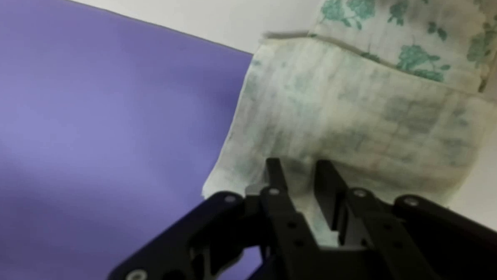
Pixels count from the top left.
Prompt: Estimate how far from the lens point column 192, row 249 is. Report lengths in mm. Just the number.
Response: 93

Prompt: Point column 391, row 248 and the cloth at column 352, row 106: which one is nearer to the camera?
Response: point column 391, row 248

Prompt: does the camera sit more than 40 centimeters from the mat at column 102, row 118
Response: no

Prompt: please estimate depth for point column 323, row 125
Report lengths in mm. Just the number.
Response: 166

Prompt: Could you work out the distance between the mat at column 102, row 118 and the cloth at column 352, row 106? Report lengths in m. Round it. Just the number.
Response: 0.14

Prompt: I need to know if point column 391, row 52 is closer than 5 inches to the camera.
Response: no

